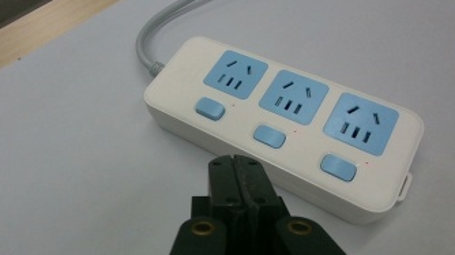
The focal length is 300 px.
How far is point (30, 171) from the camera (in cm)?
22.3
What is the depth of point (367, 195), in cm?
15.6
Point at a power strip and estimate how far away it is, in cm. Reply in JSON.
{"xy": [331, 139], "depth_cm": 17.0}
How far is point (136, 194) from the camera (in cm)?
20.3
